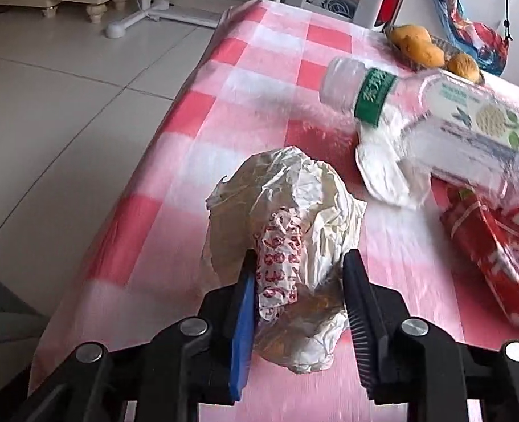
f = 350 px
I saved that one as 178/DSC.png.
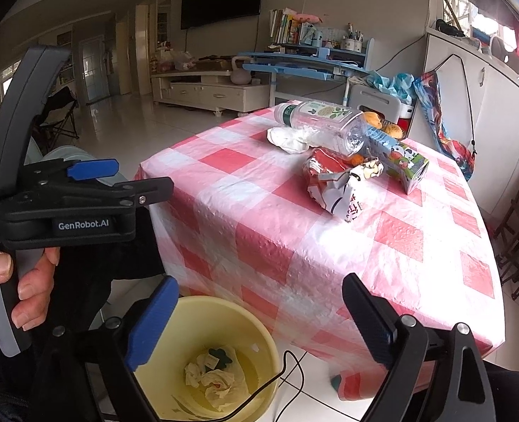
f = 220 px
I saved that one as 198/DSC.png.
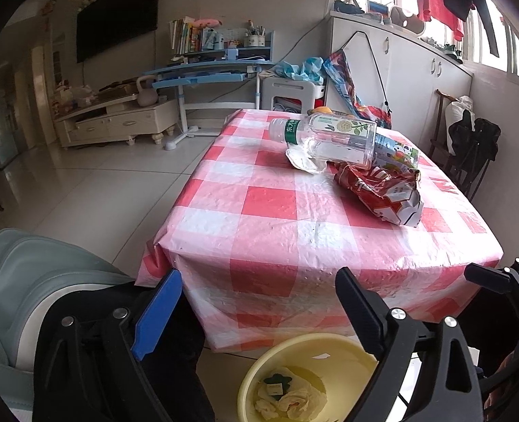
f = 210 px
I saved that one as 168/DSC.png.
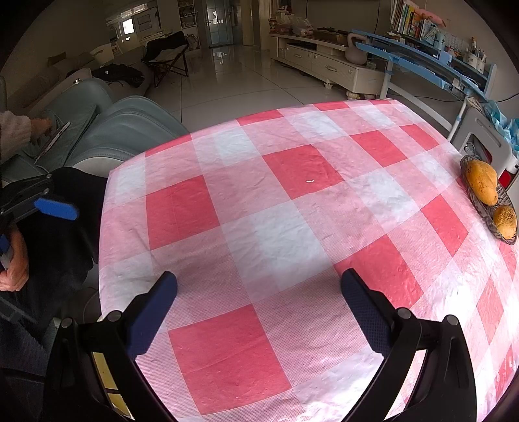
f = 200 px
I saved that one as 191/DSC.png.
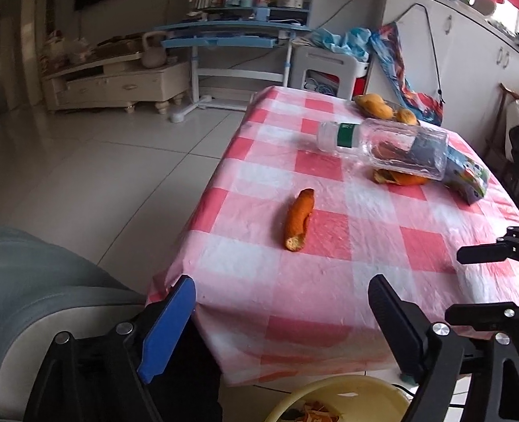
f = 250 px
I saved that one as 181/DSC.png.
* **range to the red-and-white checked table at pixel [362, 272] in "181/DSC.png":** 17.5 centimetres
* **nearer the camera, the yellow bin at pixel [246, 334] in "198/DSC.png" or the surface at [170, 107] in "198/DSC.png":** the yellow bin at pixel [246, 334] in "198/DSC.png"
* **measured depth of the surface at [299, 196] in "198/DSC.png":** 22.7 centimetres
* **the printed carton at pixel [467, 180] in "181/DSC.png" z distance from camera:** 23.1 centimetres
